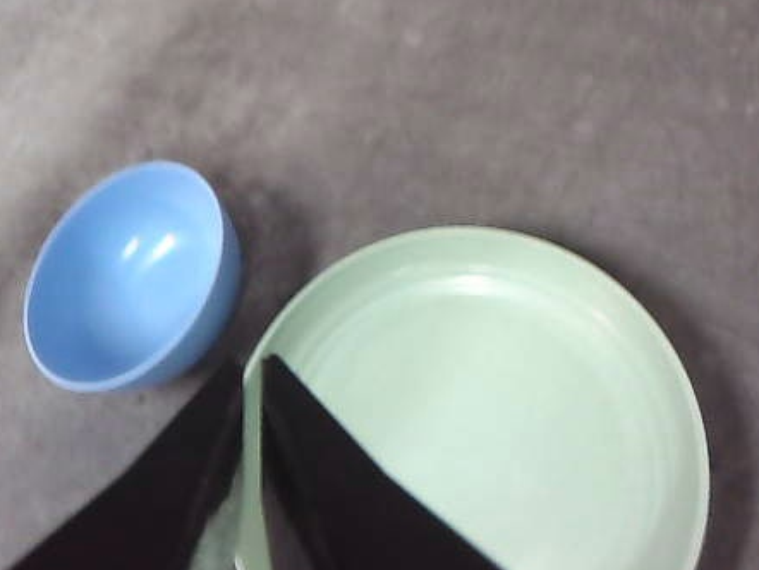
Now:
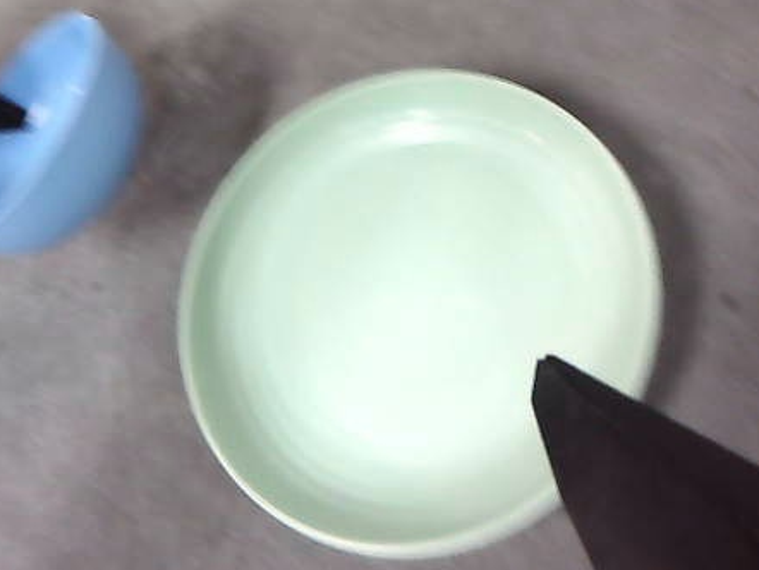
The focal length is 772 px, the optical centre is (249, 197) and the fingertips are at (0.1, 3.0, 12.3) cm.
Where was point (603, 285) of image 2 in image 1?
[655, 468]
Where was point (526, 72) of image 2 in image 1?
[581, 238]
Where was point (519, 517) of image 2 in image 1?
out of view
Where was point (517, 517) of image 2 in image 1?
out of view
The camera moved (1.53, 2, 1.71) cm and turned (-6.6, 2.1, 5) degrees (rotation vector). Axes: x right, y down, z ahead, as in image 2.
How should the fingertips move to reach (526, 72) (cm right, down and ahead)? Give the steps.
Match in image 1: (581, 238)
Lens distortion: small
With the camera's turn undone = (581, 238) rotated by (6.6, -2.1, -5) degrees = (547, 122)
Disparity in y = 122 − 72 = 50 px
Pixels from centre = 122 − 197 = -75 px
Depth = (focal length × move down − pixels from centre × move ahead) ÷ disparity = (772 × 2 − (-75) × 1.71) ÷ 50 = (1544 − (-128.25)) ÷ 50 = 1672.25 ÷ 50 = 33.4 cm
Right of the camera = (x − centre x) × depth ÷ focal length = (526 − 249) × 33.4 ÷ 772 = 12.0 cm
Down from the camera = (y − centre y) × depth ÷ focal length = (72 − 197) × 33.4 ÷ 772 = -5.4 cm
From the fingertips = (right, down, depth) − fingertips = (12.0, -5.4, 33.4) − (0.1, 3.0, 12.3) = (11.9, -8.4, 21.1) cm
Between the fingers? no
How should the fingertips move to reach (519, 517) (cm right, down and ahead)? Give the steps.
Match in image 1: out of view, so can't triangulate
Estimated depth ≈ 26.5 cm
Right of the camera = (x − centre x) × depth ÷ focal length = (519 − 249) × 26.5 ÷ 772 = 9.3 cm
Down from the camera = (y − centre y) × depth ÷ focal length = (517 − 197) × 26.5 ÷ 772 = 11.0 cm
From the fingertips = (right, down, depth) − fingertips = (9.3, 11.0, 26.5) − (0.1, 3.0, 12.3) = (9.2, 8.0, 14.2) cm
Between the fingers? no
